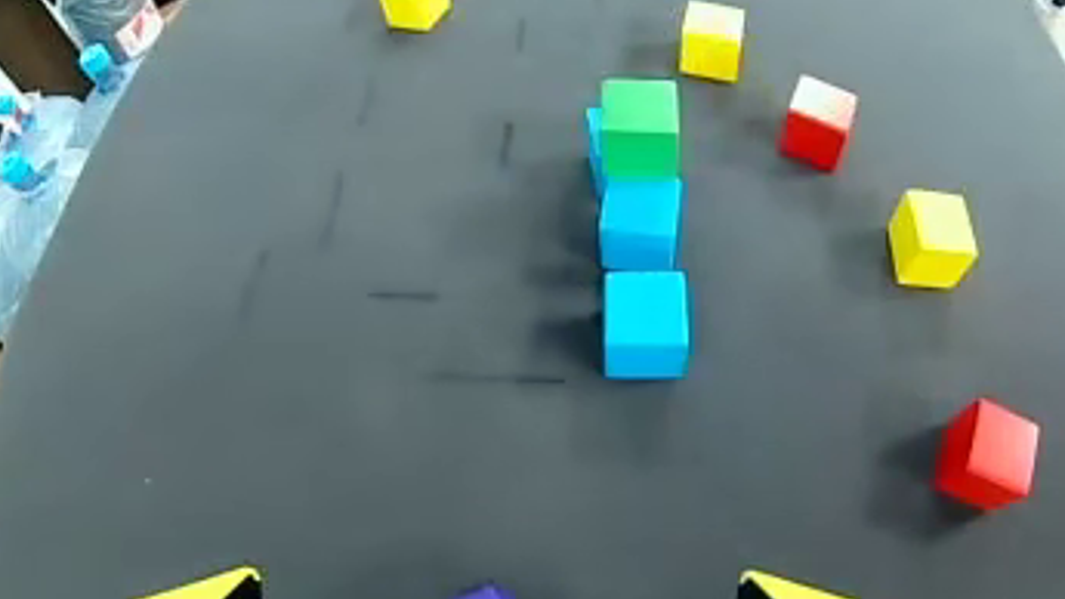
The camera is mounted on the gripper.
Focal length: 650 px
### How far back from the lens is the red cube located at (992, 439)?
About 183 mm.

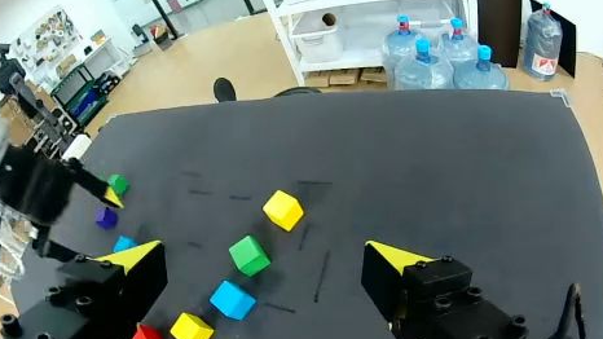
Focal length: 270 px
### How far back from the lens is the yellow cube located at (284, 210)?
About 298 mm.

